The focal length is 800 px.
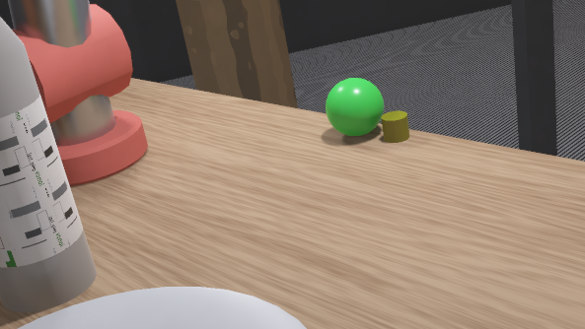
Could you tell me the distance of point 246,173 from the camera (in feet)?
2.481

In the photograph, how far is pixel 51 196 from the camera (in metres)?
0.571

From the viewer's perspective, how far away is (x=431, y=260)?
563 mm

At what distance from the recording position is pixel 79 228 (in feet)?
1.976

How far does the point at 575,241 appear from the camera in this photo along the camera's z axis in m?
0.555

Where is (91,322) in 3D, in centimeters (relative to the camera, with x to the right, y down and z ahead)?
(-13.8, 10.8, 54.0)

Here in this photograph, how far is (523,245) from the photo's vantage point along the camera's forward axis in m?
0.561

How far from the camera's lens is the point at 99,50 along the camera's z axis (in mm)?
791

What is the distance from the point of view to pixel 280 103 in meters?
2.377

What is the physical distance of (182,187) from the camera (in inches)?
29.59

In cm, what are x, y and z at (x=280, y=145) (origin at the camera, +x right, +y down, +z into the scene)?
(-1.2, -1.9, 80.7)
